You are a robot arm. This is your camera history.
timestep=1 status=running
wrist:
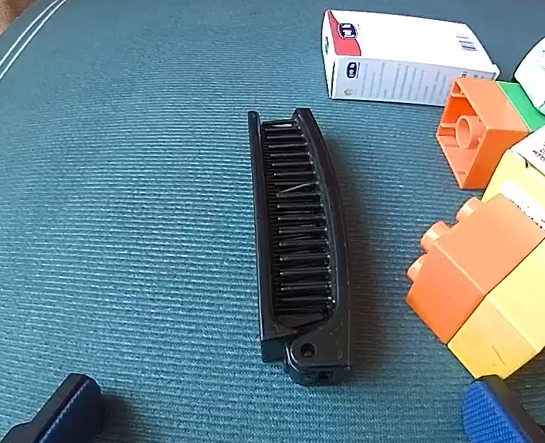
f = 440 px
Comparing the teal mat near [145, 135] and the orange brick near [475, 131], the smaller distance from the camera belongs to the orange brick.
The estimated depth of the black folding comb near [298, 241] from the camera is 12.0 centimetres.
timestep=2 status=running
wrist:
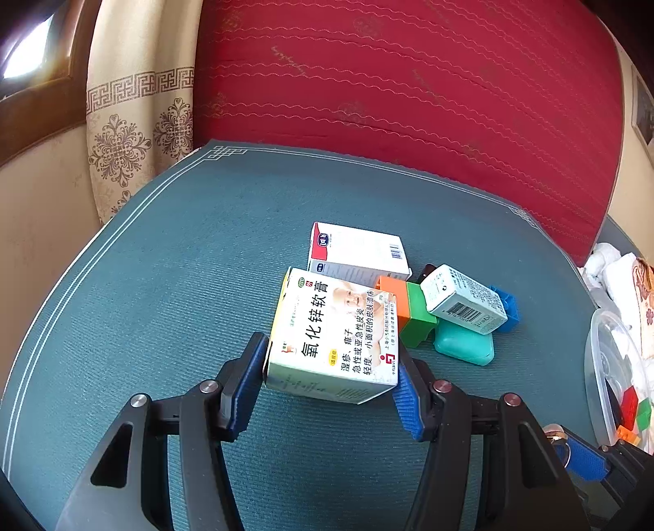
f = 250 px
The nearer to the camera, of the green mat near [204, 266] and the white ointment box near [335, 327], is the white ointment box.
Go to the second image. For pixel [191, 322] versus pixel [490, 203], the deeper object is pixel [490, 203].
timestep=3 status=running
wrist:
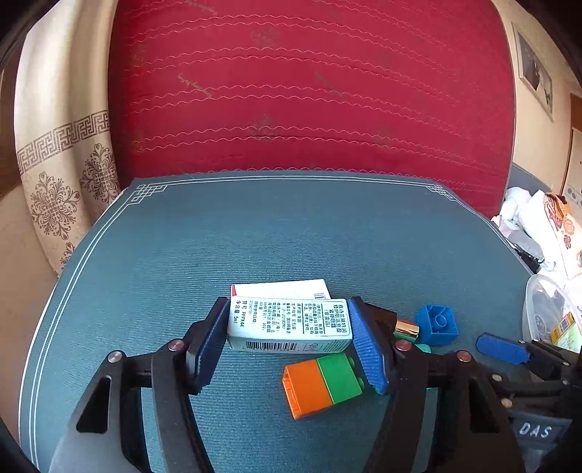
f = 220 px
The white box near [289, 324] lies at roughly 10.2 centimetres from the camera.
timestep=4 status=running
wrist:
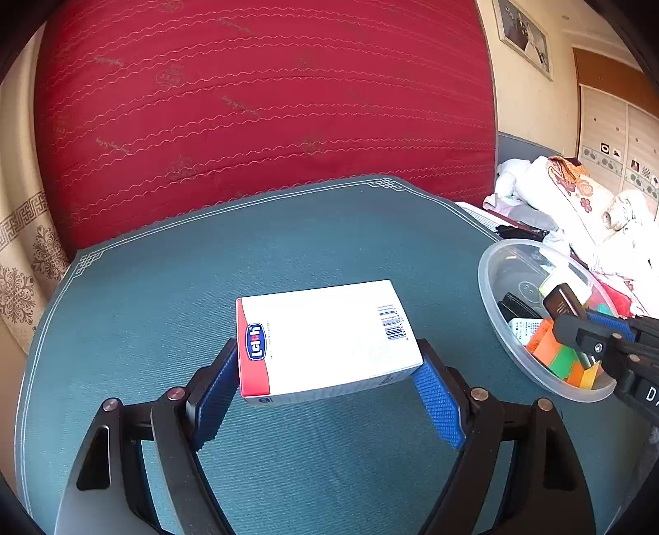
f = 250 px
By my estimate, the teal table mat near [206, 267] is 29.5 centimetres from the camera.
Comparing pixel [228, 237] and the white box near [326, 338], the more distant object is pixel [228, 237].
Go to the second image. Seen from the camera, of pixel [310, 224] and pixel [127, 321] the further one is pixel [310, 224].
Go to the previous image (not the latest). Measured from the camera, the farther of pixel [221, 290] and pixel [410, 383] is pixel [221, 290].
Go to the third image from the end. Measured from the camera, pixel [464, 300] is 12.8 centimetres away.
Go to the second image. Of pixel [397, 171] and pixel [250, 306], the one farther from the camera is pixel [397, 171].
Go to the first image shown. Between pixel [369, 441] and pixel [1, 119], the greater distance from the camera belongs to pixel [1, 119].
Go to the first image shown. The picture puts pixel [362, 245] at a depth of 13.7 centimetres.
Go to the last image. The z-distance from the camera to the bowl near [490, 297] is 18.7 centimetres.
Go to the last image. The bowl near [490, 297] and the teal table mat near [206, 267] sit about 31.6 centimetres from each other.
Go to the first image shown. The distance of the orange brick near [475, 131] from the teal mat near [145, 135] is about 13.0 centimetres.
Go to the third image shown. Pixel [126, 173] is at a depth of 42.4 centimetres.
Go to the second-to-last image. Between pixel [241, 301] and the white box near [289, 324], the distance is 2.7 centimetres.
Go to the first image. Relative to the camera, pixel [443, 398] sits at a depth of 10.3 centimetres.
